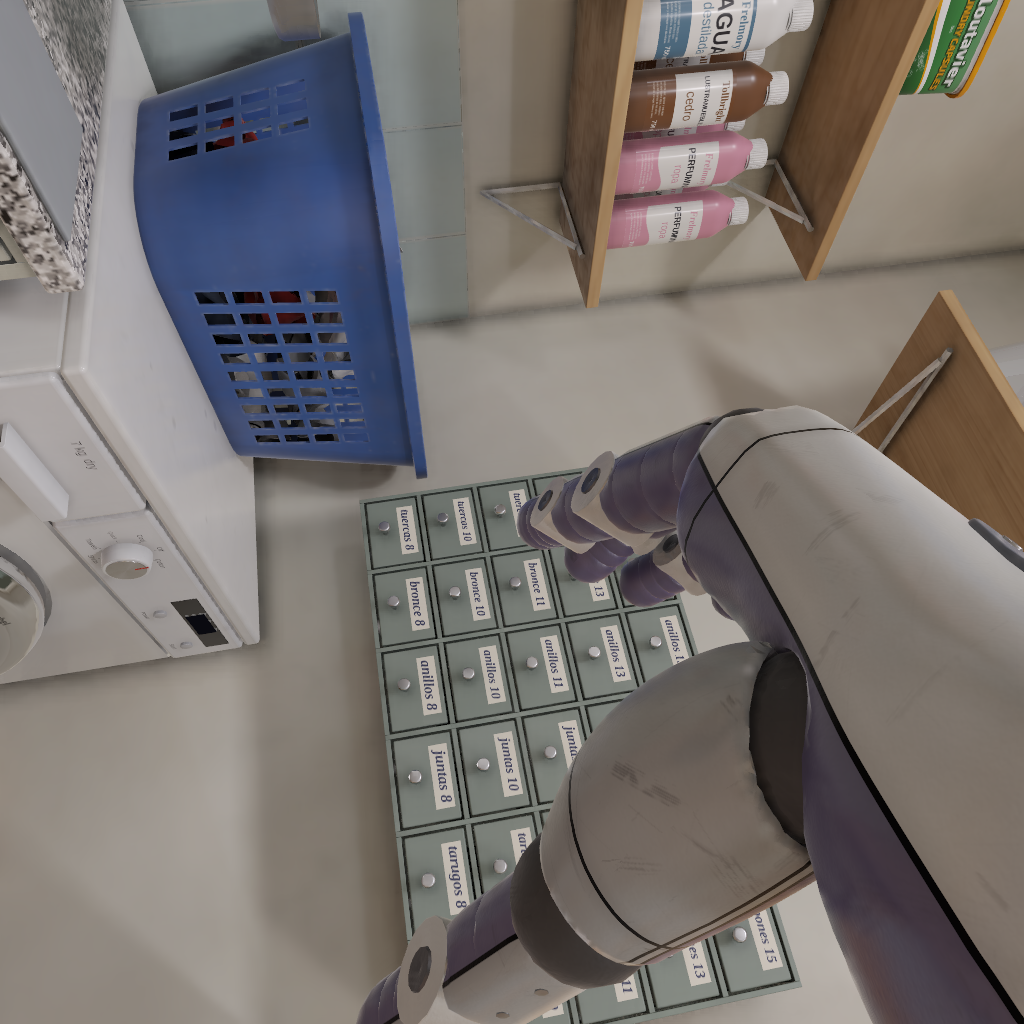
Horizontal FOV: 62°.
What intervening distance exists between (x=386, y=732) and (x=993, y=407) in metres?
0.864

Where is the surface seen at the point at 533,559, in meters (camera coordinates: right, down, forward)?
(0.029, 0.063, 1.128)

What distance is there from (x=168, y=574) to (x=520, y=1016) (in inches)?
37.15

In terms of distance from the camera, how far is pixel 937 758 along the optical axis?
74 mm

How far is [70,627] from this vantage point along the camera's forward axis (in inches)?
41.72

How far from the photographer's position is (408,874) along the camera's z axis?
3.046 feet

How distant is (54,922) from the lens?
1044 millimetres

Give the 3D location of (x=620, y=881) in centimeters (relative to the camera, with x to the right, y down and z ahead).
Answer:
(1.3, 4.5, 10.3)

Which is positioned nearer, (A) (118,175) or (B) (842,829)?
(B) (842,829)

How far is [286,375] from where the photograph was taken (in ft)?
3.766

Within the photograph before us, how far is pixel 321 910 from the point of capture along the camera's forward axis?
105.7cm

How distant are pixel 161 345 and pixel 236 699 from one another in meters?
0.522

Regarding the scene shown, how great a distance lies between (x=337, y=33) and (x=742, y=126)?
0.573 meters

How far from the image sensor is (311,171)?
876mm

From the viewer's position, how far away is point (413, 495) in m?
1.175

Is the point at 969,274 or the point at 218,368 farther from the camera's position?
the point at 969,274

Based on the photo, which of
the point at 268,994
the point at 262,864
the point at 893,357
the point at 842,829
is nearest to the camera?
the point at 842,829

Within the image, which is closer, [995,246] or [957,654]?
[957,654]

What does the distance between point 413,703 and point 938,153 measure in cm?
126.0

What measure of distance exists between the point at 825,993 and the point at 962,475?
690 millimetres

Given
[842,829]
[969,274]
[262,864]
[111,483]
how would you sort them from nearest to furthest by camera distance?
[842,829]
[111,483]
[262,864]
[969,274]

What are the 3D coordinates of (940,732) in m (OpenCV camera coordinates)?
(0.038, 0.020, 0.075)

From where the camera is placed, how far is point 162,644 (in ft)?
3.742
